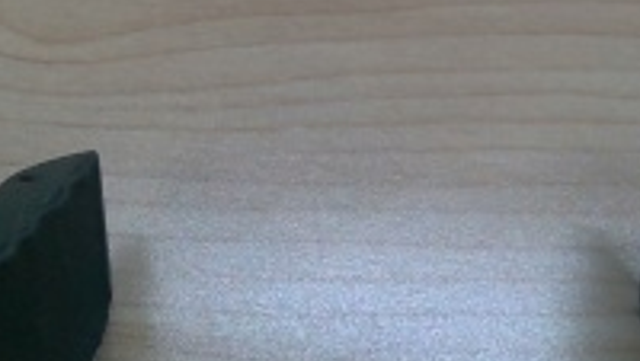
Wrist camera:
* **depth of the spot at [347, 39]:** 13 centimetres
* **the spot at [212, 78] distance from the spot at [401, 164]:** 4 centimetres
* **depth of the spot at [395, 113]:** 12 centimetres
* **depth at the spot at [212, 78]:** 12 centimetres
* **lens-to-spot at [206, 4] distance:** 13 centimetres
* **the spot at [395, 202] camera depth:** 11 centimetres
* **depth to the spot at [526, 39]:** 13 centimetres
